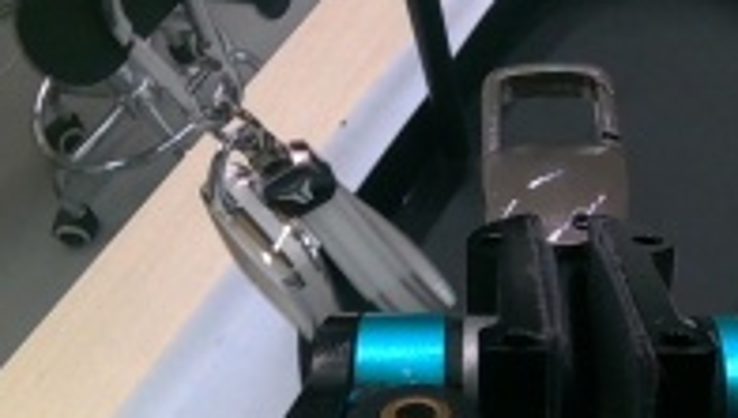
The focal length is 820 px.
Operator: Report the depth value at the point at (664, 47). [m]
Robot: 0.360 m
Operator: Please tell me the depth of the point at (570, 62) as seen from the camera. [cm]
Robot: 37.7 cm
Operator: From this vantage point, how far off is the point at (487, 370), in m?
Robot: 0.081 m
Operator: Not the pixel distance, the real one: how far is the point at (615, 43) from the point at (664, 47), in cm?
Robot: 2.2 cm
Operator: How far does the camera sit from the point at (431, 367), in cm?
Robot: 8.5 cm
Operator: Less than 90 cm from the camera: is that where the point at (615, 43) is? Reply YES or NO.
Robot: YES
